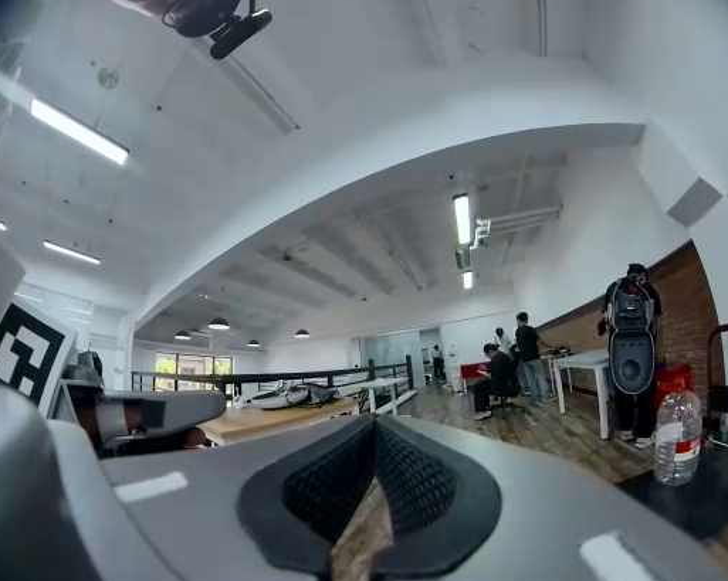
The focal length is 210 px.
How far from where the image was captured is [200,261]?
6.32m

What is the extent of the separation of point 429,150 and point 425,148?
135mm

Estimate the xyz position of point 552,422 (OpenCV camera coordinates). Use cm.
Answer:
(638.1, 436.9, 492.4)

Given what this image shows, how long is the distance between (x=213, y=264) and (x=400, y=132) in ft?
21.22

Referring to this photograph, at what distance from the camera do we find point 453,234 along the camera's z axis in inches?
451.21

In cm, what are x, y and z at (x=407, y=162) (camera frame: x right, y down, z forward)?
(78.8, -238.8, 364.9)

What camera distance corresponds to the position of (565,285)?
311.41 inches

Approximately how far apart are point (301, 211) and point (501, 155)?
14.037 ft

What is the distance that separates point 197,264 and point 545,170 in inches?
524.98

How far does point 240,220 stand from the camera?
5629mm

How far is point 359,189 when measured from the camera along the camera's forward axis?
4200mm

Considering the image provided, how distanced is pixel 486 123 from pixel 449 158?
40.16 inches

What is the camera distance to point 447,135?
3.41 m

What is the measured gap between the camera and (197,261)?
21.101 ft

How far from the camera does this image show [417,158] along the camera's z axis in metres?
3.56

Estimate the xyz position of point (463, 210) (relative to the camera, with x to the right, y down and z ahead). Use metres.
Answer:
(3.832, -3.191, 7.713)

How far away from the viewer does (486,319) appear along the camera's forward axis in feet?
50.41

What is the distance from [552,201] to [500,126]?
7.68 meters
